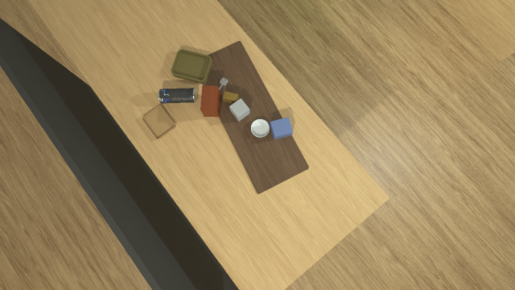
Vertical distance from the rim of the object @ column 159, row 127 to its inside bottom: 1.0 cm
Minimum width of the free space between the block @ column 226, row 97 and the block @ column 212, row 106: 1.3 cm
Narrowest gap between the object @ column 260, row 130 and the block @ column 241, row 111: 3.8 cm
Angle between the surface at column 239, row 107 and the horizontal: 0 deg
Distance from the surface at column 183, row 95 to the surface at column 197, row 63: 15.7 cm
